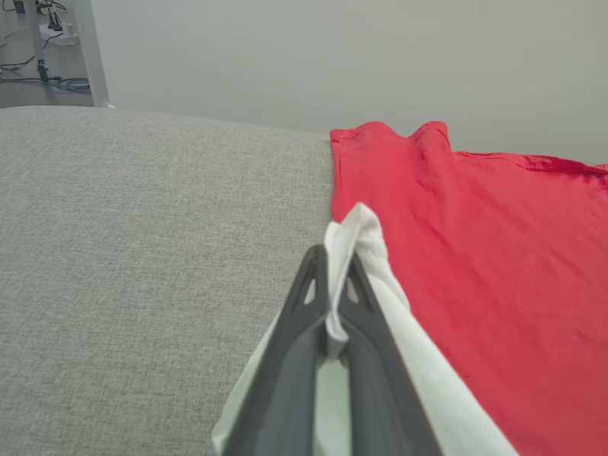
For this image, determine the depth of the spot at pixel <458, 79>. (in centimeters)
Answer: 56.5 centimeters
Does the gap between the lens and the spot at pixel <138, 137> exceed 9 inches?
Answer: Yes
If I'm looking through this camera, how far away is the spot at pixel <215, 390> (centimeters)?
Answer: 16.5 centimeters
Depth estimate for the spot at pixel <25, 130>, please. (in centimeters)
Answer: 32.9 centimeters
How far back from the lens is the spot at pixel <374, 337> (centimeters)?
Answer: 7.5 centimeters
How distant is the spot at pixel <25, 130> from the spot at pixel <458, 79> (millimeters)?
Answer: 558 millimeters
